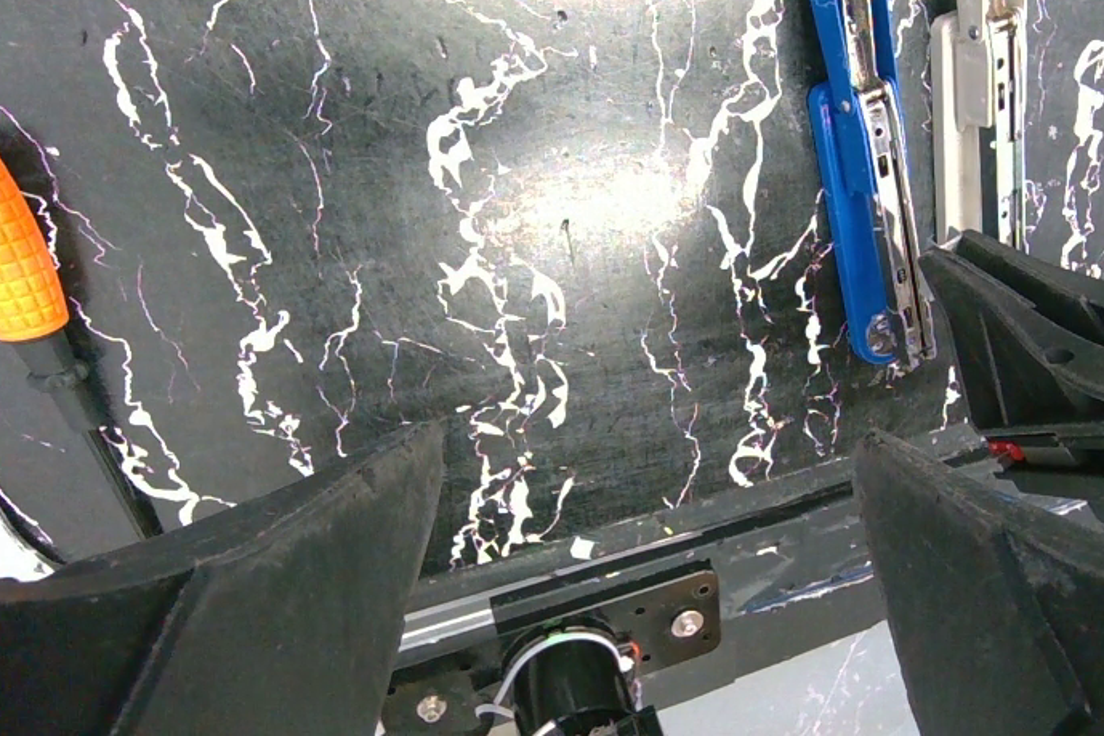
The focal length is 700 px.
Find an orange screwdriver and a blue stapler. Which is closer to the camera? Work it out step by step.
Orange screwdriver: at (29, 311), depth ≈ 22.8 cm
Blue stapler: at (854, 101), depth ≈ 28.8 cm
Depths: 22.8 < 28.8
Closer to the camera: orange screwdriver
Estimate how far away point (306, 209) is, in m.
0.26
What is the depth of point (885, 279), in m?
0.34
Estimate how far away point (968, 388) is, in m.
0.29
